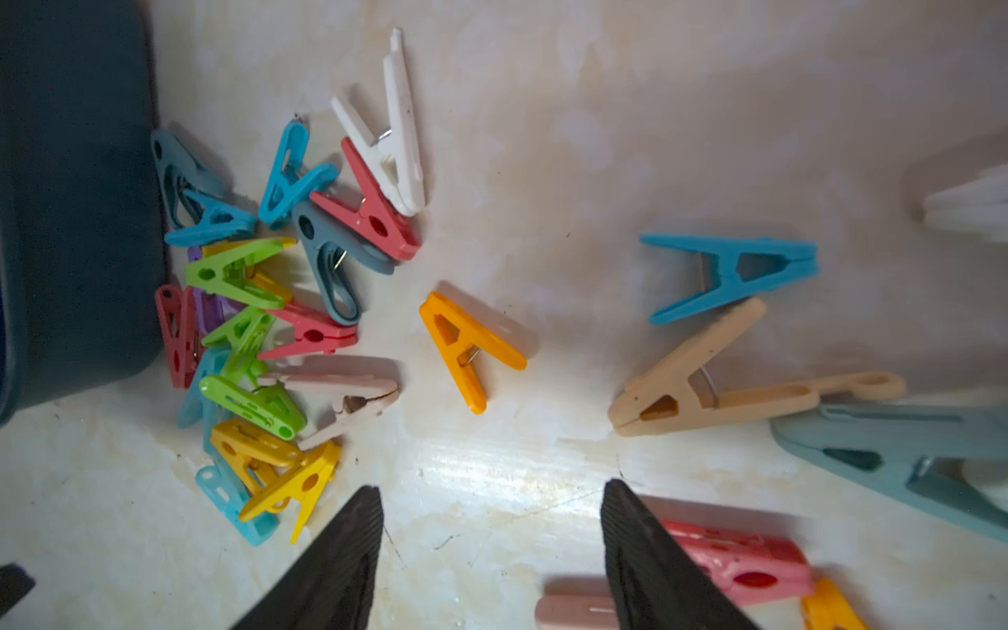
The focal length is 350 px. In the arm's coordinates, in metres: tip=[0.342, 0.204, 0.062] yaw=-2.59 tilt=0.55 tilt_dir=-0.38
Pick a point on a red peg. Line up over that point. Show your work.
Red peg: pixel (376, 221)
Spot straight below the gripper: (542, 436)
Gap right in the image: about -0.072 m
Gap up in the image: about 0.084 m
Image right, in the arm's axes = (cos(yaw), sin(yaw)) = (cos(-2.59), sin(-2.59)) = (-0.852, -0.524)
Image up, in the arm's axes = (-sin(yaw), cos(yaw)) = (0.524, -0.852)
Move = gap right * image right + gap up * image up = -0.072 * (-0.852, -0.524) + 0.084 * (0.524, -0.852) = (0.105, -0.034) m
Target = tip + move = (0.342, 0.204) + (0.105, -0.034) = (0.447, 0.170) m
Distance to move = sqrt(0.105^2 + (-0.034)^2) = 0.110 m
Lined up before moving (within 0.02 m)? 0.110 >= 0.02, so no
